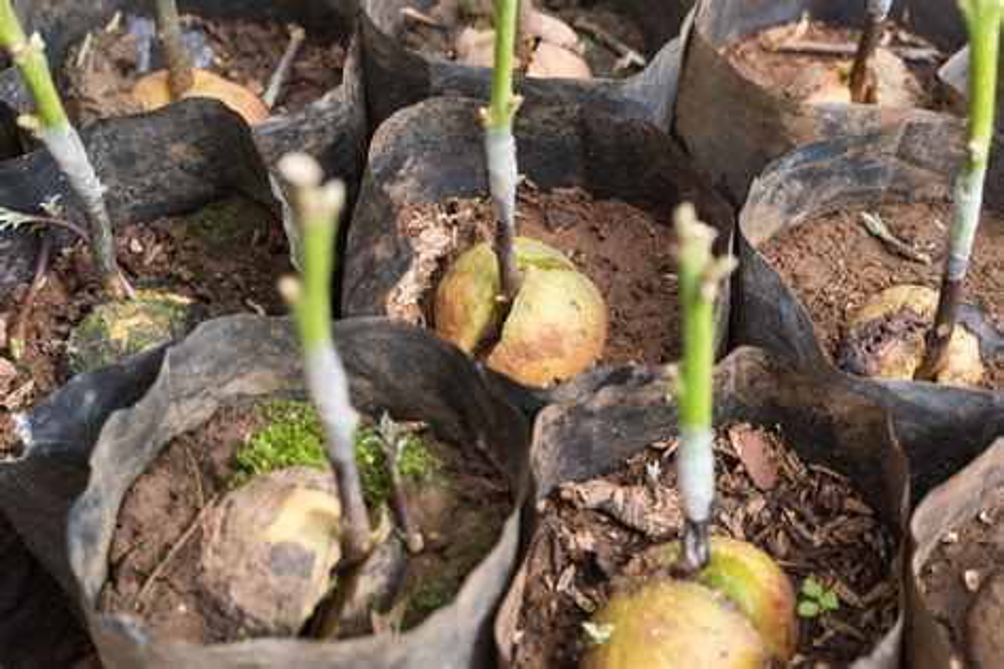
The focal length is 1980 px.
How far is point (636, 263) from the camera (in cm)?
66.2
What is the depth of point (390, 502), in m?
0.55
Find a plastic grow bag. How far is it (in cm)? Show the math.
Position in the image: (545, 161)
Opposite edges: (359, 204), (685, 157)
Apparent size = sqrt((685 - 359)**2 + (204 - 157)**2) = 329 px
True size ~ 11.1 cm
Distance = focal length * true size / apparent size = 1980 * 11.1 / 329 = 66.8 cm
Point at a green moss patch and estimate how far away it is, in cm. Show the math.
Position in the image: (308, 449)
Opposite edges: (251, 439), (435, 468)
Apparent size = sqrt((435 - 251)**2 + (468 - 439)**2) = 186 px
True size ~ 5.4 cm
Distance = focal length * true size / apparent size = 1980 * 5.4 / 186 = 57.5 cm
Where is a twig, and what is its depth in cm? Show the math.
Position in the image: (397, 483)
Opposite edges: (384, 413), (414, 551)
Apparent size = sqrt((414 - 384)**2 + (551 - 413)**2) = 141 px
True size ~ 3.8 cm
Distance = focal length * true size / apparent size = 1980 * 3.8 / 141 = 53.4 cm
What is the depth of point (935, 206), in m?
0.68
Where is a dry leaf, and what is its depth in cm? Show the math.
Position in the image: (755, 456)
Opposite edges: (738, 426), (772, 485)
Apparent size = sqrt((772 - 738)**2 + (485 - 426)**2) = 68 px
True size ~ 2.1 cm
Distance = focal length * true size / apparent size = 1980 * 2.1 / 68 = 61.1 cm
